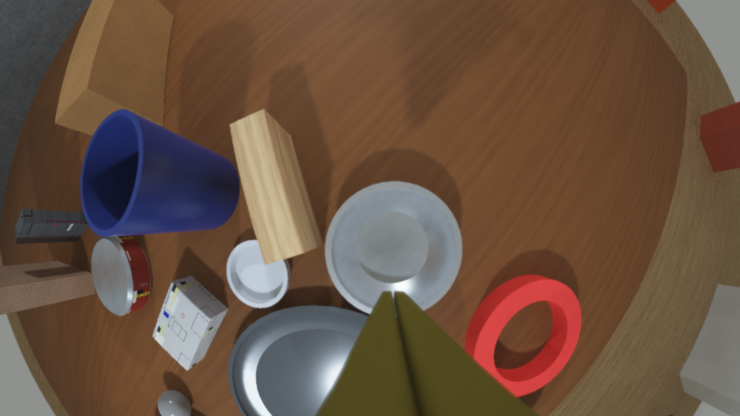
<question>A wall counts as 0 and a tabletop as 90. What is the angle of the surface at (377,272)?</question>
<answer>90°</answer>
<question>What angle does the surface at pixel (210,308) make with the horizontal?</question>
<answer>90°</answer>
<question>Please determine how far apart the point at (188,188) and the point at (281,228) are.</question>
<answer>7cm</answer>
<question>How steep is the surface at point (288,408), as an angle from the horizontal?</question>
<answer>0°</answer>
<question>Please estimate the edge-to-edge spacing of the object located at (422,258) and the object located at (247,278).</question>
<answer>4cm</answer>
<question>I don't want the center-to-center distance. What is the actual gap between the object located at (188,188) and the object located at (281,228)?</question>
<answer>3cm</answer>
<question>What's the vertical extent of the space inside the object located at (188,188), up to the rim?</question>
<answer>11cm</answer>
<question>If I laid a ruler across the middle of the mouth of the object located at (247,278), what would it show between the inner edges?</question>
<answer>5cm</answer>
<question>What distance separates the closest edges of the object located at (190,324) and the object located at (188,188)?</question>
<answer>5cm</answer>
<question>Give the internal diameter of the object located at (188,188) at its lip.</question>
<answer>7cm</answer>
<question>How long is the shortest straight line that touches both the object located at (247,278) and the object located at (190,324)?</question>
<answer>2cm</answer>
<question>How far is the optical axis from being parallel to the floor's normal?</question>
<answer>3°</answer>
